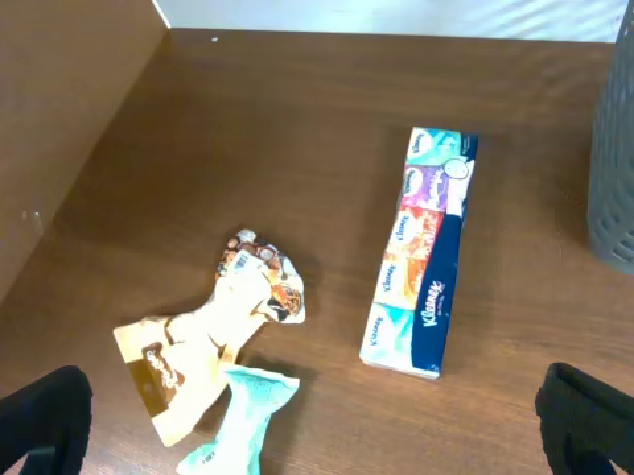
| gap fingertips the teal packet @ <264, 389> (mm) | 360 |
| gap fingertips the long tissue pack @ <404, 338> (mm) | 311 |
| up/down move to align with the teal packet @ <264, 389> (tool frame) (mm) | down: 253 |
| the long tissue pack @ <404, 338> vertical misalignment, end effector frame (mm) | down: 183 |
